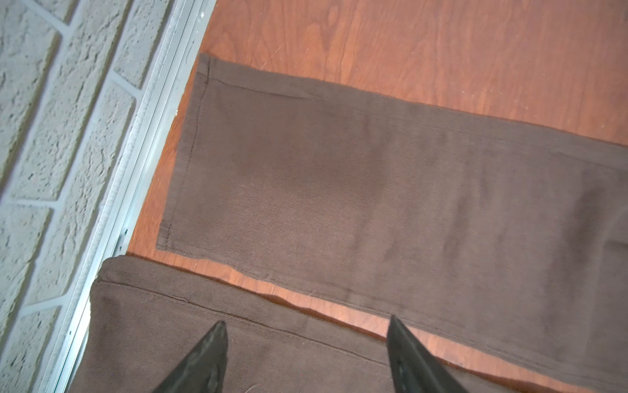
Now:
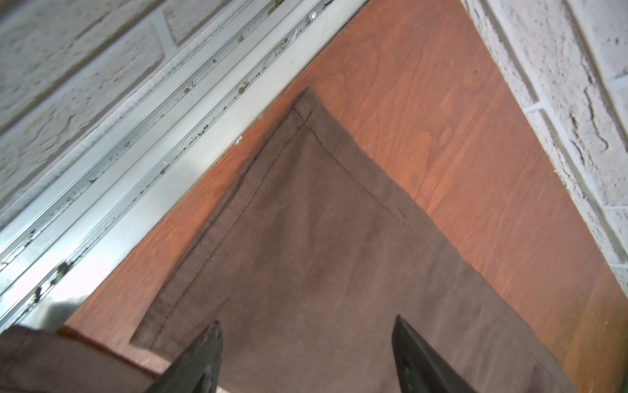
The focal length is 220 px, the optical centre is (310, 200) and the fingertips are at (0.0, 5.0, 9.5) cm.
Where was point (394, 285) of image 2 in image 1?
[332, 152]
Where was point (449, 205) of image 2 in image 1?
[364, 65]
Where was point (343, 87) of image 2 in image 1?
[230, 39]
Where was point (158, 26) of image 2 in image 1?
[117, 80]
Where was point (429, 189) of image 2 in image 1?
[335, 64]
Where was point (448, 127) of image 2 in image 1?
[332, 7]
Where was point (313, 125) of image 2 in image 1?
[214, 75]
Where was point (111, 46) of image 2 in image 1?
[97, 101]
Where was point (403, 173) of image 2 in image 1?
[304, 65]
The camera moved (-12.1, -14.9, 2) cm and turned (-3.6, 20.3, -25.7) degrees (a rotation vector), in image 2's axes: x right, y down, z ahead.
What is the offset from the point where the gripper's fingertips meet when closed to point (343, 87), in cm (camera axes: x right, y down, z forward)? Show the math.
Match in image 1: (230, 39)
Lens distortion: small
With the camera's turn undone = (230, 39) rotated by (3.6, -20.3, 25.7) degrees = (227, -53)
Shift in y = -53 - 87 = -140 px
Pixels from centre = -53 - 200 = -253 px
Depth = (focal length * move down - pixels from centre * move ahead) / shift = (220 * (-14.9) - (-253) * 2) / (-140) = (-3278 - (-506)) / (-140) = -2772 / (-140) = 19.8 cm
Right of the camera ~ 3.1 cm
Down from the camera ~ -9.5 cm
Offset = (right, down, depth) - fingertips = (3.1, -9.5, 19.8) - (0.0, 5.0, 9.5) = (3.1, -14.5, 10.3) cm
Is that point where the fingertips would close? no
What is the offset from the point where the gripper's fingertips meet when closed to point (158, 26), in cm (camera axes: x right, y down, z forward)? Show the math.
Match in image 1: (117, 80)
Lens distortion: small
With the camera's turn undone = (117, 80) rotated by (3.6, -20.3, 25.7) degrees = (28, -140)
Shift in y = -140 - 26 = -166 px
Pixels from centre = -140 - 200 = -340 px
Depth = (focal length * move down - pixels from centre * move ahead) / shift = (220 * (-14.9) - (-340) * 2) / (-166) = (-3278 - (-680)) / (-166) = -2598 / (-166) = 15.7 cm
Right of the camera ~ -10.9 cm
Down from the camera ~ -11.7 cm
Offset = (right, down, depth) - fingertips = (-10.9, -11.7, 15.7) - (0.0, 5.0, 9.5) = (-10.9, -16.7, 6.2) cm
Is that point where the fingertips would close? no
